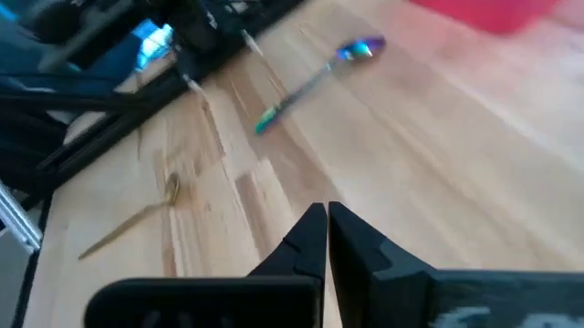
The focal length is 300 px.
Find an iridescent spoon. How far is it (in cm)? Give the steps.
Pixel: (361, 49)
Edge pixels: (261, 116), (380, 36)
Span in the image = √((380 − 261)² + (116 − 36)²) = 143 px
Real span ≈ 15.9 cm
Depth = focal length × real span ÷ span in the image = 300 × 15.9 ÷ 143 = 33.4 cm
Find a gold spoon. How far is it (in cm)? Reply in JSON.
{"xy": [173, 182], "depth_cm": 35.9}
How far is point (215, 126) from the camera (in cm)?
38.0
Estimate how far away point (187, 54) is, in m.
0.459
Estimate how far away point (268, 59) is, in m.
0.403
